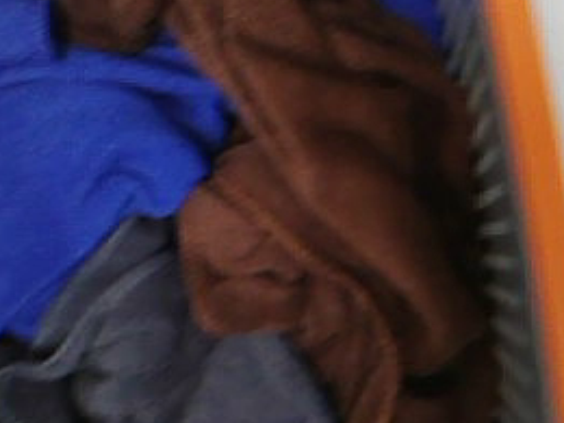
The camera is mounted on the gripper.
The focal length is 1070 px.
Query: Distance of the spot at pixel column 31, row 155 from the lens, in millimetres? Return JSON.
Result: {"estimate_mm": 361}
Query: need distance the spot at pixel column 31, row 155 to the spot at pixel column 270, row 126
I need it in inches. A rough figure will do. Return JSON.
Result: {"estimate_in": 3}
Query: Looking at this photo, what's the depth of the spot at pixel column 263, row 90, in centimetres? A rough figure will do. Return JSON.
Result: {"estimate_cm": 34}
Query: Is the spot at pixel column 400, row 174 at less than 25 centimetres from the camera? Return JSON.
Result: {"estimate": false}
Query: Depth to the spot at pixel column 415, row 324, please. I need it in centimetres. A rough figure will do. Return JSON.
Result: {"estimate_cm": 35}
